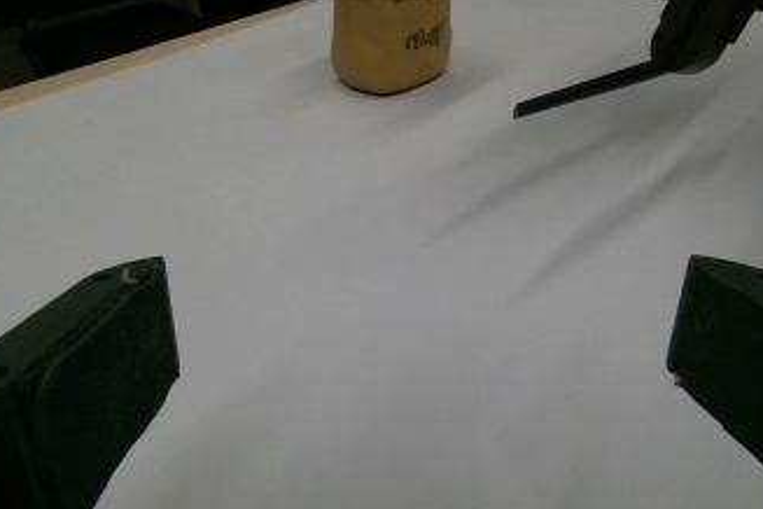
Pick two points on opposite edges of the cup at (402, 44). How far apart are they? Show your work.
Actual size: about 7.8 cm
Edge pixels: (332, 44), (449, 44)
Size in the image = 449 - 332 = 117 px
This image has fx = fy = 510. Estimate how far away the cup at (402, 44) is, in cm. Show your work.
Depth = focal length * actual size / size in the image = 510 * 7.8 / 117 = 34.0 cm
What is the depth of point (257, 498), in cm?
14.3
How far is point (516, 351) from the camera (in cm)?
17.9
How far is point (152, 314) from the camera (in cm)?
8.3
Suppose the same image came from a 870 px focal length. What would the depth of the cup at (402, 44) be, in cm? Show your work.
Depth = focal length * actual size / size in the image = 870 * 7.8 / 117 = 58.0 cm
